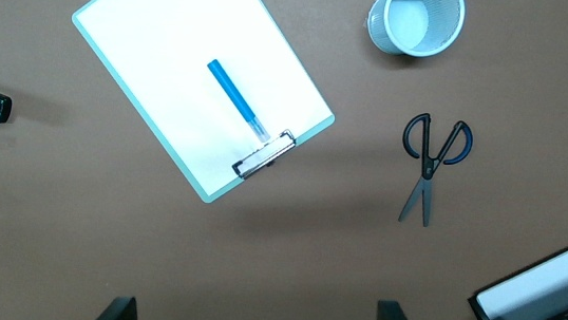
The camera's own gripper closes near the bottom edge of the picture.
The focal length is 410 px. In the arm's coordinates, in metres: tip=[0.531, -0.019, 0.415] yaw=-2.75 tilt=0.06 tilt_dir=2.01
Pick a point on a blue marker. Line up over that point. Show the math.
Blue marker: at (215, 68)
Where the gripper would land: (275, 153)
Offset right in the picture ≈ -0.077 m
Offset up in the picture ≈ 0.115 m
Picture right, in the arm's axes = (cos(yaw), sin(yaw)) = (cos(-2.75), sin(-2.75)) = (-0.924, -0.382)
Picture up, in the arm's axes = (-sin(yaw), cos(yaw)) = (0.382, -0.924)
Move = offset right × picture right + offset up × picture up = -0.077 × (-0.924, -0.382) + 0.115 × (0.382, -0.924) = (0.115, -0.077) m
Goal = tip + move = (0.531, -0.019) + (0.115, -0.077) = (0.646, -0.096) m
Length of the move = √(0.115² + (-0.077)²) = 0.138 m
Already lined up (within 0.02 m)? 0.138 ≥ 0.02, so no
